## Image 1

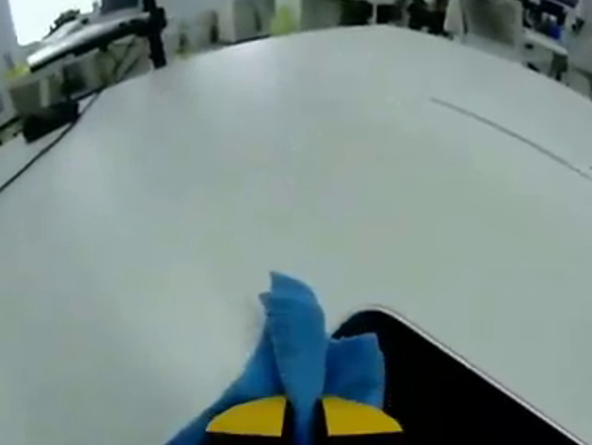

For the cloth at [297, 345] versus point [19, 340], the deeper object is point [19, 340].
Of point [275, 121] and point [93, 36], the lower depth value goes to point [275, 121].
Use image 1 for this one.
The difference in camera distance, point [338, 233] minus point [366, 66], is -11.7 inches.
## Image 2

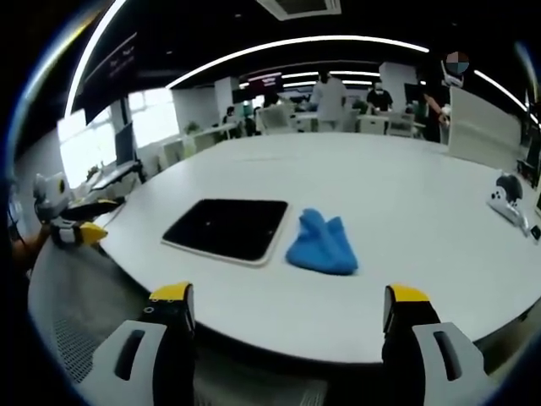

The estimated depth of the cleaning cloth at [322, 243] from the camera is 9.1 inches.
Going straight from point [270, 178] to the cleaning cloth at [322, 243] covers 11.6 inches.
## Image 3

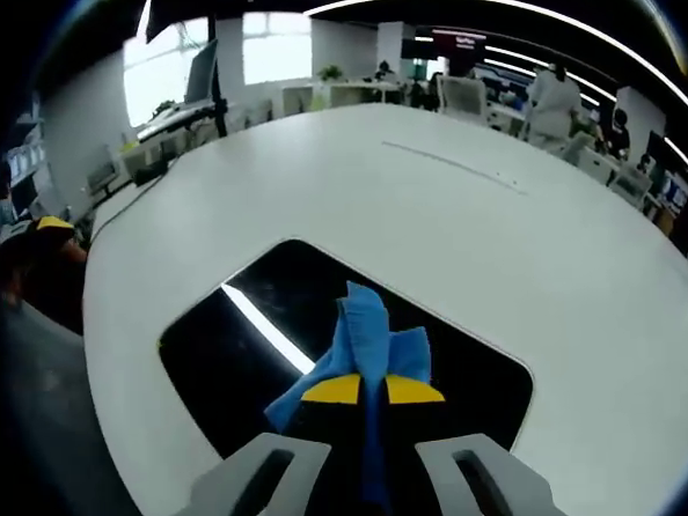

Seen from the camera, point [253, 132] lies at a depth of 23.7 inches.
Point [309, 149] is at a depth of 16.9 inches.
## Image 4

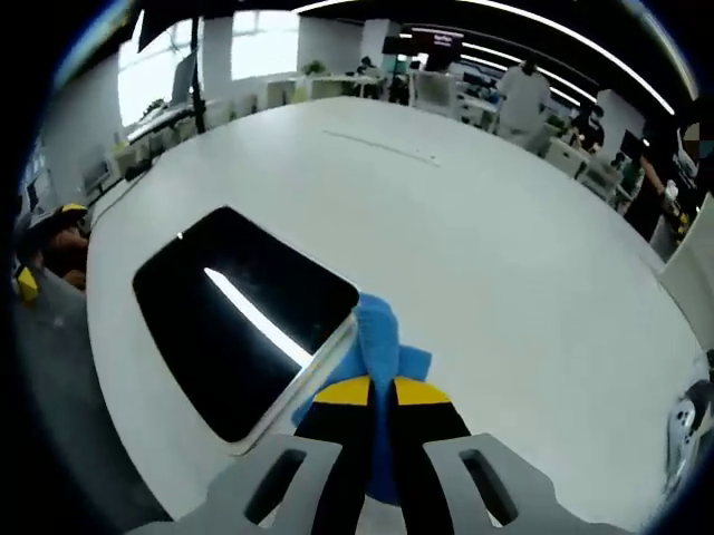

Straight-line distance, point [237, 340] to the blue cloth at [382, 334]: 4.2 inches.
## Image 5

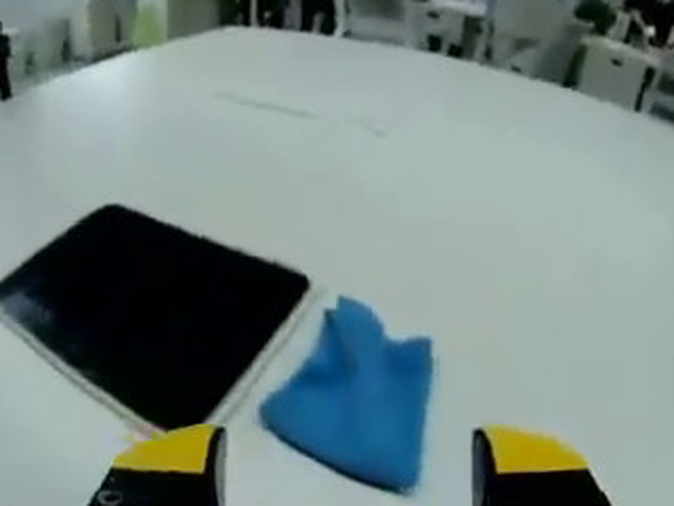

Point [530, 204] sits 18.2 inches from the camera.
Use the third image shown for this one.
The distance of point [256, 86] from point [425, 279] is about 216.0 inches.
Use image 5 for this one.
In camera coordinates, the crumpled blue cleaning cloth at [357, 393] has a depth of 9.5 inches.
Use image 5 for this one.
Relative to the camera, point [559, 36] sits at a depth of 81.8 inches.
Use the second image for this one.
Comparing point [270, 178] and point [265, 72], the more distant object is point [265, 72].
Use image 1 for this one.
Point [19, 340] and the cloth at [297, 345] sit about 6.8 inches from each other.
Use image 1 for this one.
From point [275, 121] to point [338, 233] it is 6.7 inches.
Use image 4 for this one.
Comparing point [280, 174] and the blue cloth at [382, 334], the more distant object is point [280, 174].
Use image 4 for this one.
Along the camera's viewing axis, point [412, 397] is 3.3 inches out.
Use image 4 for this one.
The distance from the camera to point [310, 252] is 8.7 inches.
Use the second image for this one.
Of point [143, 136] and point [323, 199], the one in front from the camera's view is point [323, 199].
